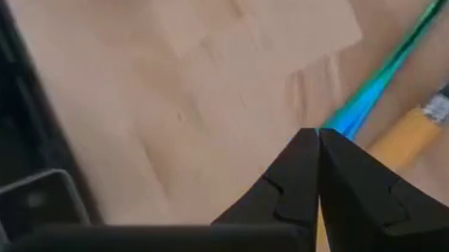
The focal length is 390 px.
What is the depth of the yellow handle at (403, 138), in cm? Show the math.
True size ≈ 1.4 cm
Opposite edges: (392, 128), (418, 153)
Apparent size = sqrt((418 - 392)^2 + (153 - 128)^2) = 36 px
Distance = focal length * true size / apparent size = 390 * 1.4 / 36 = 15.2 cm
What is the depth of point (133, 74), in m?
0.215
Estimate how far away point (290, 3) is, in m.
0.173
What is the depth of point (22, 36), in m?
0.247
